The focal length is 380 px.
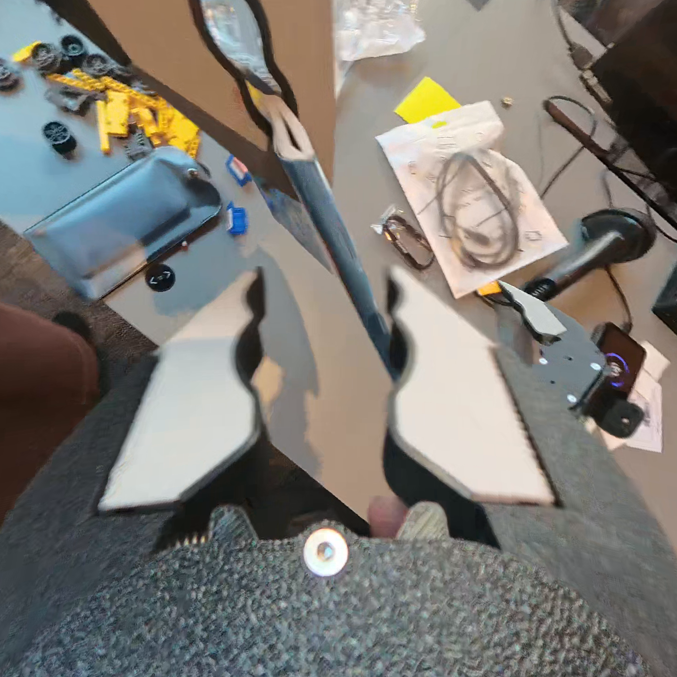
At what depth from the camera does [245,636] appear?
0.047 meters

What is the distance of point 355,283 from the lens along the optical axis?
4.96 inches

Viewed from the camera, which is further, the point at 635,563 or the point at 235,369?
the point at 235,369

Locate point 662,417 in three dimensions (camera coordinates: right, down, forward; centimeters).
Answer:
(41.5, 9.9, 51.0)

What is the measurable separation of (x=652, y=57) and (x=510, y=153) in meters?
0.232

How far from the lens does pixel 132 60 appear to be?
0.310 feet

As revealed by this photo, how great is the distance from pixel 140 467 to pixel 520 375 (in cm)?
8.1

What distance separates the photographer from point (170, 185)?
0.457 m

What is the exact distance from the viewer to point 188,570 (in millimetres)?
52

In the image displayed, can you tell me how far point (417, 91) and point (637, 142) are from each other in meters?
0.344

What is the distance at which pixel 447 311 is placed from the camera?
11.0 centimetres

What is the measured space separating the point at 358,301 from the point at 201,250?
397 millimetres

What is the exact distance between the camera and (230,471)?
68mm

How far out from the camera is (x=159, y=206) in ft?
1.484

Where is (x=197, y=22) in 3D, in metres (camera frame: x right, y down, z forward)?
(-0.038, -0.085, 0.095)

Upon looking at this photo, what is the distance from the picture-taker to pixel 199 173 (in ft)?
1.505

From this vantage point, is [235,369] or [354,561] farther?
[235,369]

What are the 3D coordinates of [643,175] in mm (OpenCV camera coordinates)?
(447, -242, 553)

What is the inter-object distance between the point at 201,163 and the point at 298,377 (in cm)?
31.8

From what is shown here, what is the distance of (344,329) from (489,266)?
195 millimetres
